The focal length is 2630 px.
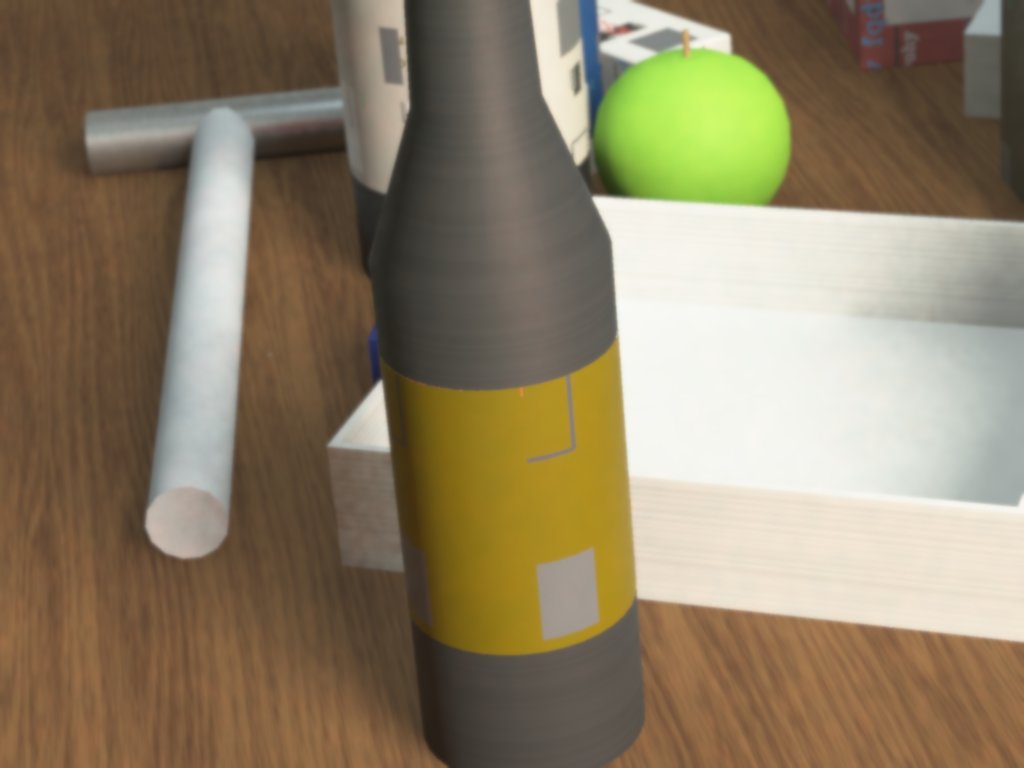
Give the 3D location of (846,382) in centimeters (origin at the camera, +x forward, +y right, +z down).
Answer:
(86.0, 10.9, 0.0)

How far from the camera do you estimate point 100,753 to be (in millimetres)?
710

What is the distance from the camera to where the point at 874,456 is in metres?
0.815

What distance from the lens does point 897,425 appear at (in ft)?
2.727

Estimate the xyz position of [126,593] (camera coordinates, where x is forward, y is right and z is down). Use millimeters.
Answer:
(784, -115, 62)

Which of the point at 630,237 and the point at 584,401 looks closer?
the point at 584,401

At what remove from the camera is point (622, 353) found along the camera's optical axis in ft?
2.928

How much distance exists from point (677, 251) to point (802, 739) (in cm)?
26.5

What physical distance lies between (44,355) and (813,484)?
29.3 centimetres

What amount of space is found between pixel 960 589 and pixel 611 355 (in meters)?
0.139

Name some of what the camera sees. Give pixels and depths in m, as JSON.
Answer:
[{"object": "hammer", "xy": [207, 279], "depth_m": 0.920}]

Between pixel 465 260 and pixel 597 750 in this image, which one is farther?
pixel 597 750

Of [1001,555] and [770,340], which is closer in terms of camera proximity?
[1001,555]

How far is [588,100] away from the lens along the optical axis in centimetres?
102.9

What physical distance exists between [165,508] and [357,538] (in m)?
0.059

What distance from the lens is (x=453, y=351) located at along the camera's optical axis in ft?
2.054

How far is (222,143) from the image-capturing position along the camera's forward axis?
1.036m

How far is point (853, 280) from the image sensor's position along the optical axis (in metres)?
0.897
